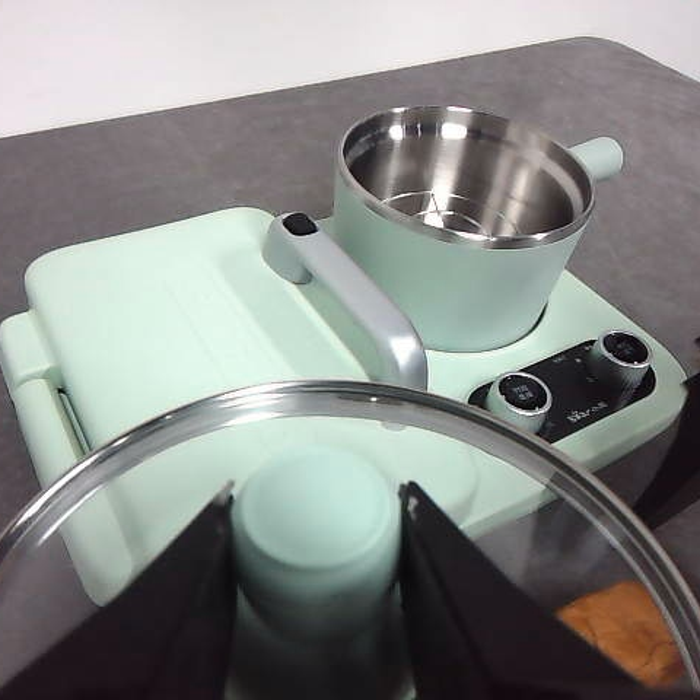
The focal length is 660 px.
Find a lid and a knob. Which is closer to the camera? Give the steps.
Lid: pixel (563, 540), depth ≈ 16.9 cm
Knob: pixel (518, 400), depth ≈ 35.9 cm
Depths: 16.9 < 35.9
Closer to the camera: lid
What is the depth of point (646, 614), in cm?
14.8
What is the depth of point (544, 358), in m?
0.412
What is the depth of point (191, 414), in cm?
18.6
